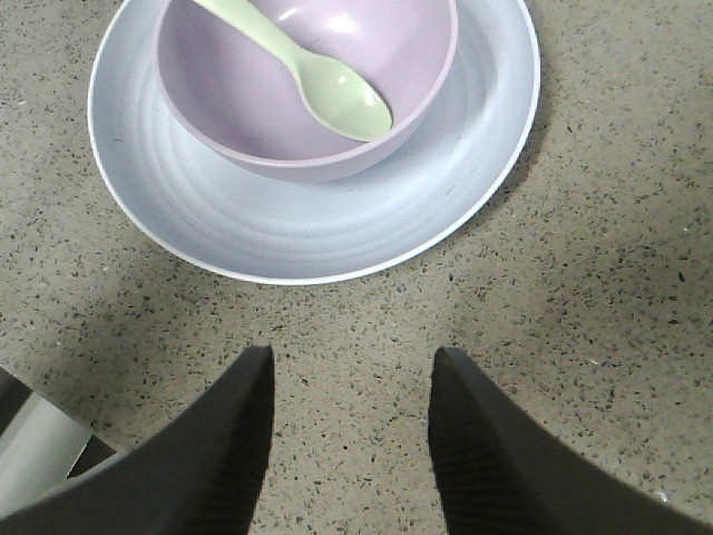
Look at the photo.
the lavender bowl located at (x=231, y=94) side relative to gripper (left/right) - left
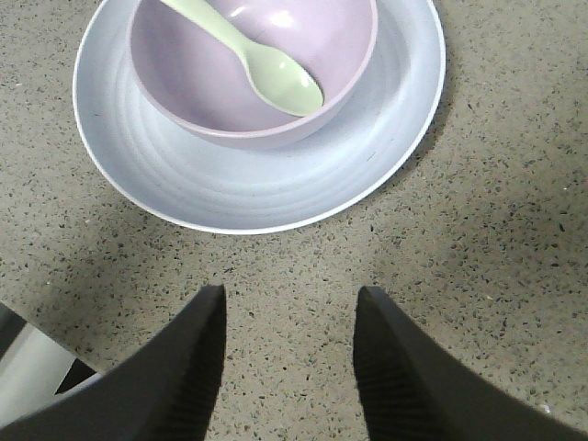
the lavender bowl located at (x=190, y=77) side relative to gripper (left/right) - left
